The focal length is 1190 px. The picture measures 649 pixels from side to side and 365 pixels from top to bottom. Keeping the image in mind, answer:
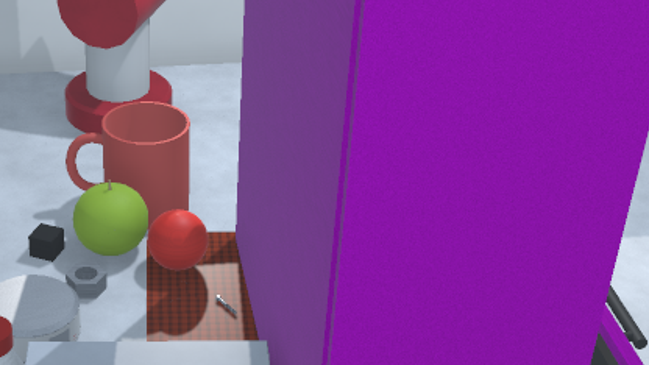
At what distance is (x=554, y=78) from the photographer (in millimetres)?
670

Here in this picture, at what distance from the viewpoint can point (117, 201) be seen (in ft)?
3.57

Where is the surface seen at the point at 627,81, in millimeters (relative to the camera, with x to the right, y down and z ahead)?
(167, -56, 680)

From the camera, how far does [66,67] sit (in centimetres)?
143.7

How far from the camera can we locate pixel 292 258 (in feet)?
2.78

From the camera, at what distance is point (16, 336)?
3.159 feet

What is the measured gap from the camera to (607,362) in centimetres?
93.7

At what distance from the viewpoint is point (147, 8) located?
1250 millimetres

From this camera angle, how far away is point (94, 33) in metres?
1.25

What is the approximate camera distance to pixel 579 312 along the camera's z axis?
76.7cm
